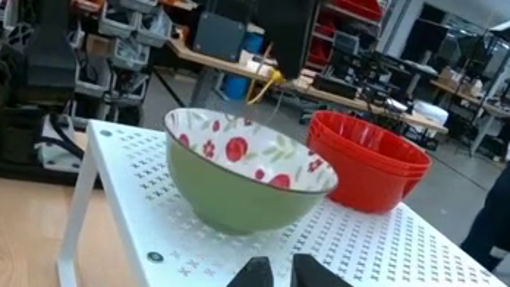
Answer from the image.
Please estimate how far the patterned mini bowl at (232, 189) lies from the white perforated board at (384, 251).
16.4 centimetres
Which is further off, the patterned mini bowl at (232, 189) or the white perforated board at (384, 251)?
The white perforated board
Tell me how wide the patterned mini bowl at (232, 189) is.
9.7 centimetres
